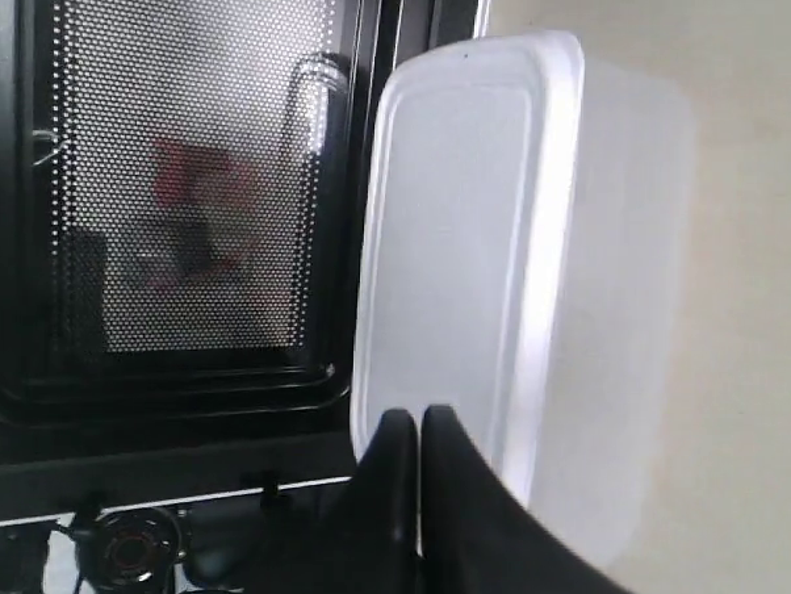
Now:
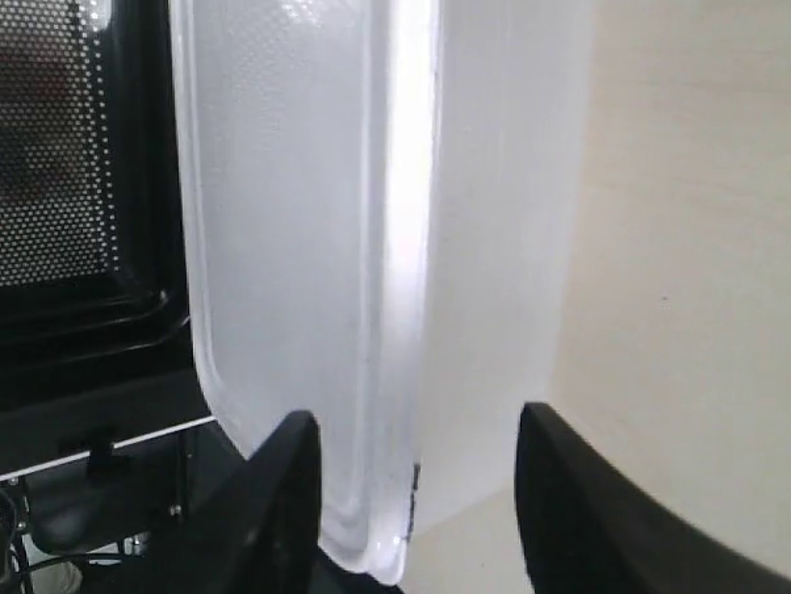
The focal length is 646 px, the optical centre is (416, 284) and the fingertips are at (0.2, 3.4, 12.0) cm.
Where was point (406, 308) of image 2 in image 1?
[530, 391]
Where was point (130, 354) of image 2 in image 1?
[300, 412]
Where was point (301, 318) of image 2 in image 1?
[446, 391]
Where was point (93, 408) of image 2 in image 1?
[267, 452]
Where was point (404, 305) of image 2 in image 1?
[529, 388]
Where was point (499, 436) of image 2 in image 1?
[608, 516]
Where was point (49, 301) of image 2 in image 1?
[238, 363]
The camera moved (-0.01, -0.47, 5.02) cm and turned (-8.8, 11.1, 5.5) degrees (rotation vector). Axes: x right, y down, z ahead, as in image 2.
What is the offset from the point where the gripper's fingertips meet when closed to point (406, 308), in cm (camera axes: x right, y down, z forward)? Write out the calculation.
In image 1: (530, 391)
Lens distortion: small
With the camera's turn undone = (530, 391) rotated by (8.8, -11.1, -5.5) degrees = (408, 285)
Shift in y = 285 − 308 = -23 px
Pixels from centre = 285 − 284 = 1 px
Depth = (focal length × move down − pixels from centre × move ahead) ÷ shift = (646 × (-0.47) − 1 × 5.02) ÷ (-23) = (-303.62 − 5.02) ÷ (-23) = -308.64 ÷ (-23) = 13.4 cm
Right of the camera = (x − centre x) × depth ÷ focal length = (406 − 416) × 13.4 ÷ 646 = -0.2 cm
Down from the camera = (y − centre y) × depth ÷ focal length = (308 − 284) × 13.4 ÷ 646 = 0.5 cm
From the fingertips = (right, down, depth) − fingertips = (-0.2, 0.5, 13.4) − (0.2, 3.4, 12.0) = (-0.4, -2.9, 1.4) cm
Between the fingers? no
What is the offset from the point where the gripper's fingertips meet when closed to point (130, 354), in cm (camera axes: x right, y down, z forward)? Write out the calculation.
In image 1: (300, 412)
Lens distortion: small
With the camera's turn undone = (300, 412) rotated by (8.8, -11.1, -5.5) degrees = (177, 332)
Shift in x = 177 − 130 = 47 px
Pixels from centre = 177 − 416 = -239 px
Depth = (focal length × move right − pixels from centre × move ahead) ÷ shift = (646 × (-0.01) − (-239) × 5.02) ÷ 47 = (-6.46 − (-1199.78)) ÷ 47 = 1193.32 ÷ 47 = 25.4 cm
Right of the camera = (x − centre x) × depth ÷ focal length = (130 − 416) × 25.4 ÷ 646 = -11.2 cm
Down from the camera = (y − centre y) × depth ÷ focal length = (354 − 284) × 25.4 ÷ 646 = 2.8 cm
From the fingertips = (right, down, depth) − fingertips = (-11.2, 2.8, 25.4) − (0.2, 3.4, 12.0) = (-11.4, -0.6, 13.4) cm
Between the fingers? no
